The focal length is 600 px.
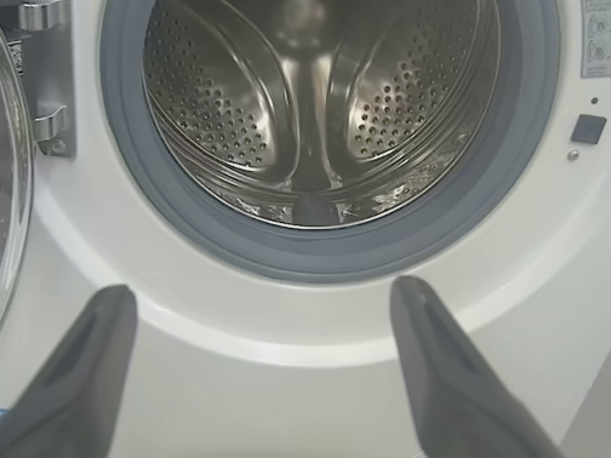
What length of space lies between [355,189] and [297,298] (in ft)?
0.344

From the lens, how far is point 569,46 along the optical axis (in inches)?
16.22

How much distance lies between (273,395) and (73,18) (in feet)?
1.140

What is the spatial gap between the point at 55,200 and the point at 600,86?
0.401 meters

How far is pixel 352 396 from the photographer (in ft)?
1.794

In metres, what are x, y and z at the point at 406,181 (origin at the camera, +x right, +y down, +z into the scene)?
(0.078, -0.038, 0.476)

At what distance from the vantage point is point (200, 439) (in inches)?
22.08

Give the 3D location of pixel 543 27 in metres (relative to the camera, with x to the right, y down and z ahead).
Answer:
(0.158, -0.135, 0.401)

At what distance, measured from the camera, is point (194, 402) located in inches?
21.10

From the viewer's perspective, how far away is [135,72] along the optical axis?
389mm

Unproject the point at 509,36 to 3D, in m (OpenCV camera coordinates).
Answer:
(0.137, -0.130, 0.407)

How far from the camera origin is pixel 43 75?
1.234 ft

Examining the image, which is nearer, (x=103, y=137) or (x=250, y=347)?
(x=103, y=137)

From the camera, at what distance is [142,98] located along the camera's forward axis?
1.314 feet

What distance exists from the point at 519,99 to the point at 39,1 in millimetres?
327

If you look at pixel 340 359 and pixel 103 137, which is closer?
pixel 103 137

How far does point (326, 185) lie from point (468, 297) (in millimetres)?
153

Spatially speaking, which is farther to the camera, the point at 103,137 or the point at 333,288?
the point at 333,288

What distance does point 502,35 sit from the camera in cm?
40.9

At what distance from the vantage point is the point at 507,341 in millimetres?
523

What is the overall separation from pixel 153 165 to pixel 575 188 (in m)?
0.319
